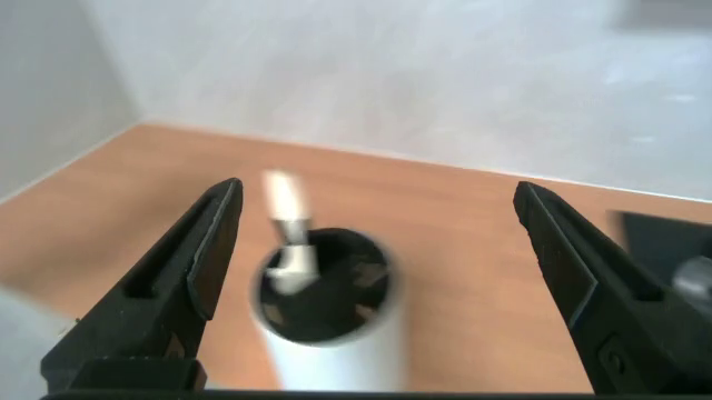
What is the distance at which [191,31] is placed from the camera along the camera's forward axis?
870 mm

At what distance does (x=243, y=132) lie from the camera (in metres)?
1.015

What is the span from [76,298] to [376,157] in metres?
0.681

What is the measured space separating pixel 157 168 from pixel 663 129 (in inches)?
44.64

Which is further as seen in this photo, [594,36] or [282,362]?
[594,36]

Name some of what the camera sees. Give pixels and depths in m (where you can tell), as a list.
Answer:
- handle (287, 217)
- holder (325, 322): 0.345 m

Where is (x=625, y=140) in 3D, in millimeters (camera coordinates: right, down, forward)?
(499, -113, 658)

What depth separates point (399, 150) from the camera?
856 millimetres

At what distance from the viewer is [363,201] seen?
0.807 m

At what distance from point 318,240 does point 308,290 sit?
6.1cm

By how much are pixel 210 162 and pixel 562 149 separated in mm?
836

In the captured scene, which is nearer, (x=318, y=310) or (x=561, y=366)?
(x=318, y=310)

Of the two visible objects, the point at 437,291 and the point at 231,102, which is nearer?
the point at 437,291

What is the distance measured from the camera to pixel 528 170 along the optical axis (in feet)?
2.501

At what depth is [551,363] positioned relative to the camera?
1.597 ft

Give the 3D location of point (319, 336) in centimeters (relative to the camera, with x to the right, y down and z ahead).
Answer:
(-3.1, 12.4, 33.4)

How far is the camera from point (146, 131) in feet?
3.667

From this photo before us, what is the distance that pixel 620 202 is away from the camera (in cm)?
71.1
